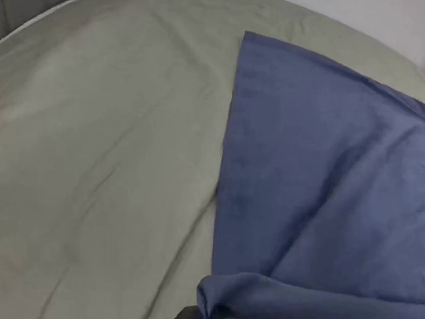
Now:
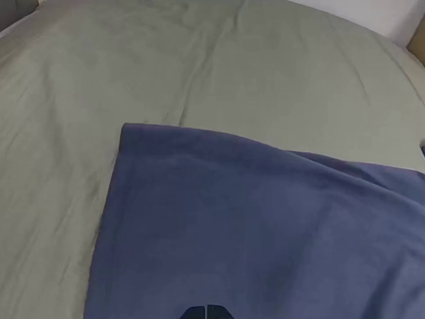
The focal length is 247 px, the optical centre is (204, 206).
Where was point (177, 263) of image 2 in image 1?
[298, 134]
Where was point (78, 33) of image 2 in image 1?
[177, 3]
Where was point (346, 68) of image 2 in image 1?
[387, 74]
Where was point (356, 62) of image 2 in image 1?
[394, 73]
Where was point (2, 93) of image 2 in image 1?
[117, 22]
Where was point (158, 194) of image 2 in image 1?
[277, 97]
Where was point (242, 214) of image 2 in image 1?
[334, 122]
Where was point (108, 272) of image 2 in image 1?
[247, 126]
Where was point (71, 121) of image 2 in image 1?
[196, 47]
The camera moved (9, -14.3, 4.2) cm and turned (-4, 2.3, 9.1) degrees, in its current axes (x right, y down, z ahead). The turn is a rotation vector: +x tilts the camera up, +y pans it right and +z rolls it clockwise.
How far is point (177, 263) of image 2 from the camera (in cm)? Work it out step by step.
In image 1: (298, 134)
Lens distortion: too large to triangulate
Depth ≈ 18.3 cm
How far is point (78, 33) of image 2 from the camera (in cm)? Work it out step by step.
In image 1: (177, 3)
Lens distortion: too large to triangulate
Depth ≈ 36.6 cm
